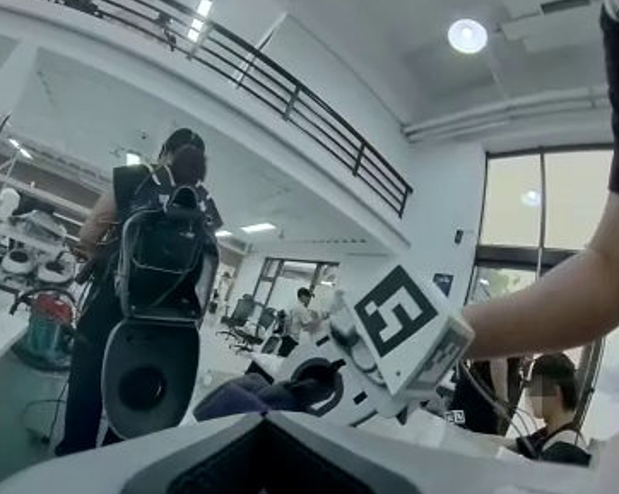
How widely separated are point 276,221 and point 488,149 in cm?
412.9

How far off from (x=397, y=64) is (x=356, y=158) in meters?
2.33

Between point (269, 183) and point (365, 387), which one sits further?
point (269, 183)

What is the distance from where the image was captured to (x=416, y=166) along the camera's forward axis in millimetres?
4847

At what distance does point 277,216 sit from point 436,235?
278.4 cm

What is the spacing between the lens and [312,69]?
351.0 cm

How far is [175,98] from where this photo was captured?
83.93 inches

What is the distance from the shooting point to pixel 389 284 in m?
0.20

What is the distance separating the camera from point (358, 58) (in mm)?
3936

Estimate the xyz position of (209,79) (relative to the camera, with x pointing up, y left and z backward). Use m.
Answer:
(1.685, 0.914, -2.247)

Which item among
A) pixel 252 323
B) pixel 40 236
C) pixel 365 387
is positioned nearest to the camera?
pixel 365 387

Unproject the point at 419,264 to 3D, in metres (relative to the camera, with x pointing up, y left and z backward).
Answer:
(-0.241, -1.766, -4.062)

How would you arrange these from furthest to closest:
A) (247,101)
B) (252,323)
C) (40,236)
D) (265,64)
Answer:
(252,323), (265,64), (247,101), (40,236)

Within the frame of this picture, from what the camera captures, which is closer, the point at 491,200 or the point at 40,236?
the point at 40,236

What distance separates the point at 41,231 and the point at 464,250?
5.16 m

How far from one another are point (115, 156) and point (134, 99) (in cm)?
169.5

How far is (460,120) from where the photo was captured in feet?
13.44

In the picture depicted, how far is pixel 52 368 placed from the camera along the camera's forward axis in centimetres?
104.9

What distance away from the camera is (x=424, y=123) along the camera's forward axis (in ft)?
14.88

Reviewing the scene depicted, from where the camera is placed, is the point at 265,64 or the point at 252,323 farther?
the point at 252,323

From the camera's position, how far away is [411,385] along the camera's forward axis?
0.543 feet

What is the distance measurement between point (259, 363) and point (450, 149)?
16.590ft

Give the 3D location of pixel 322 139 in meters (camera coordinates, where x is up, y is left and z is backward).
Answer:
(1.479, -0.195, -3.512)
